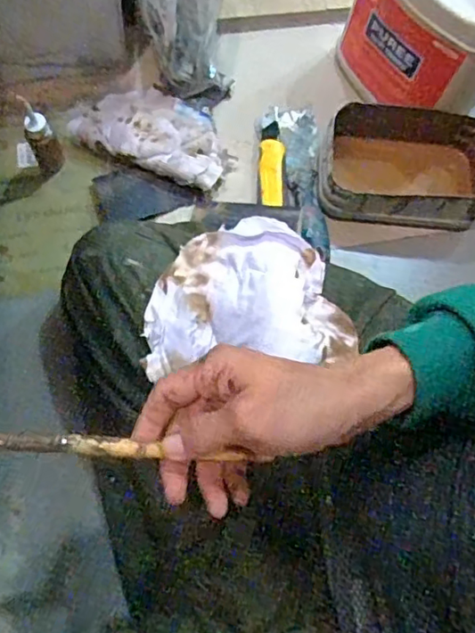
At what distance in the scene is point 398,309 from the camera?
0.47 metres

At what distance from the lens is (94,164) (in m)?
0.65

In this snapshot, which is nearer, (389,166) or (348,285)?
(348,285)

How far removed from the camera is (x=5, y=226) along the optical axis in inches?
24.68

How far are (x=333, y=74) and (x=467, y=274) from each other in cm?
31.2

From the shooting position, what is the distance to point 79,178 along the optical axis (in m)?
0.65

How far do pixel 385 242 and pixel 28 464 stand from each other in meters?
0.44

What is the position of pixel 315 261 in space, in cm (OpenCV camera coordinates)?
(6.0, -4.4, 44.8)

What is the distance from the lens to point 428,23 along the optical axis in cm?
55.0

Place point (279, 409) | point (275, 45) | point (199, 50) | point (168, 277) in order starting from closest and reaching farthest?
point (279, 409), point (168, 277), point (199, 50), point (275, 45)

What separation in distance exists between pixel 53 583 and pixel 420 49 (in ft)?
2.07

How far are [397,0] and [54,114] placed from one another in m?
0.41

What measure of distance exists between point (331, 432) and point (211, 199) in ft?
1.24

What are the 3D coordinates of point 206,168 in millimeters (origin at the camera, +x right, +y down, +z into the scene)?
(-36, -170, 636)

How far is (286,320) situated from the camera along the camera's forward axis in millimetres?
425

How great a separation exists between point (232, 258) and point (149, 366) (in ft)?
0.36

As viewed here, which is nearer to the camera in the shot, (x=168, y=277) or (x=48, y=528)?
(x=168, y=277)

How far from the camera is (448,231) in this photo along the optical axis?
0.66 meters

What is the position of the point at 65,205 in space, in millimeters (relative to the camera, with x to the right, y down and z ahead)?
(-201, -130, 640)

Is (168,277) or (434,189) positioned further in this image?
(434,189)

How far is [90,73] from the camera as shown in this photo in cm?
67.0

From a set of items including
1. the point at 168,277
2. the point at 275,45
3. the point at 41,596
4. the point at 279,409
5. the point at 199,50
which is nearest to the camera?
the point at 279,409

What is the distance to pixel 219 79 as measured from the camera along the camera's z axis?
0.69 metres
